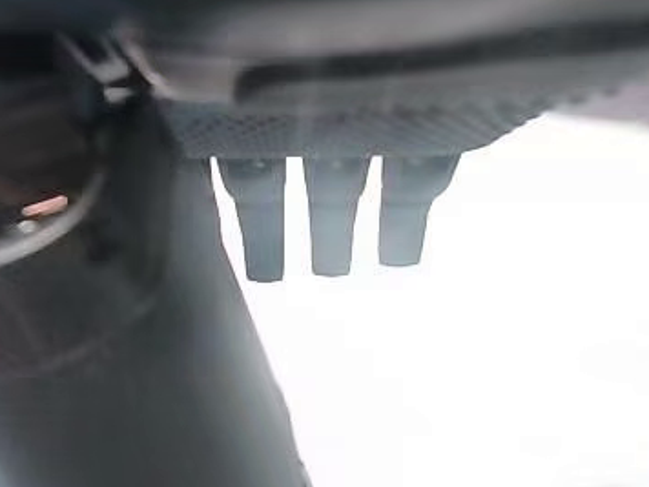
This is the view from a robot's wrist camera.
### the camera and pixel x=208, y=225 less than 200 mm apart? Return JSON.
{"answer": true}

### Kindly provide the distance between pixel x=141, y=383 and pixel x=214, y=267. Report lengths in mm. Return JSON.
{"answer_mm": 17}

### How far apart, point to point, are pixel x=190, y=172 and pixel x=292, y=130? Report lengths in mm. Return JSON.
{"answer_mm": 13}

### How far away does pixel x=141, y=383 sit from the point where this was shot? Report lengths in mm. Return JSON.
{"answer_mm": 62}

